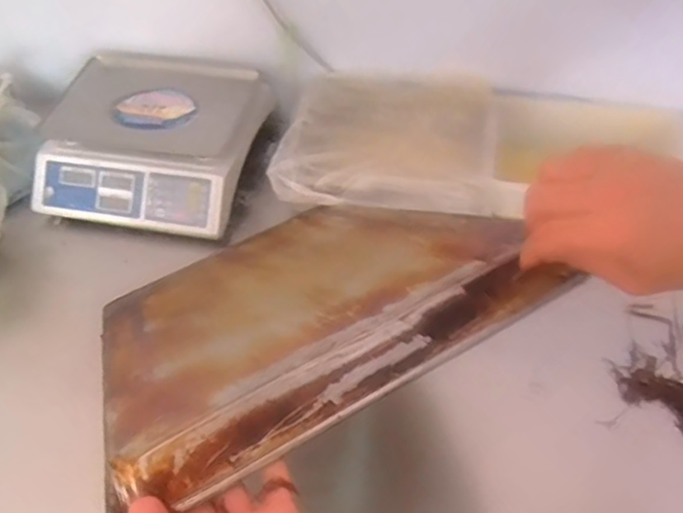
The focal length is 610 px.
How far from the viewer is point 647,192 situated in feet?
1.239

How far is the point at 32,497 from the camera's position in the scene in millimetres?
1015

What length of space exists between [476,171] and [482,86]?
0.233m

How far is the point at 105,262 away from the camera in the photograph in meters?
1.052

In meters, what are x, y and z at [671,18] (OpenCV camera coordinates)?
(0.535, -0.385, 0.977)

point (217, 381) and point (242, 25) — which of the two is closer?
point (217, 381)

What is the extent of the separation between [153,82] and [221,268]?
1.674ft

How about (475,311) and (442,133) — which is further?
(442,133)

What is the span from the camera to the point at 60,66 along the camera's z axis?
128.4 cm

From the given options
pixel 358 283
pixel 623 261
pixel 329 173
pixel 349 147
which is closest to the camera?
pixel 623 261

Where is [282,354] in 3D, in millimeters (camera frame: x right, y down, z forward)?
(-42, 69, 431)

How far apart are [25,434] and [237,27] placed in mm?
793

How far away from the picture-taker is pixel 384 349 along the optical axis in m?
0.420

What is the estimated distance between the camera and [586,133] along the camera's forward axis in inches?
41.00

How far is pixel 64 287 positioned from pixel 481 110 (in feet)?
2.568

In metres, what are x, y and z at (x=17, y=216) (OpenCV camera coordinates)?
(-0.556, -0.068, 1.076)

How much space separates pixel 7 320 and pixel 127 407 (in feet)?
2.399

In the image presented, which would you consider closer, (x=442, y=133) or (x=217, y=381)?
(x=217, y=381)

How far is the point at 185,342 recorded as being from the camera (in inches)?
21.61

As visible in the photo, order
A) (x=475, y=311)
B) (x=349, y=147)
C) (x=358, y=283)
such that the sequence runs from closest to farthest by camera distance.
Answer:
(x=475, y=311), (x=358, y=283), (x=349, y=147)

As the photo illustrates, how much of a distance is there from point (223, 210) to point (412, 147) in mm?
346

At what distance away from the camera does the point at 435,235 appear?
0.578 metres

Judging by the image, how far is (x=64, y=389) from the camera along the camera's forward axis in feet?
3.437
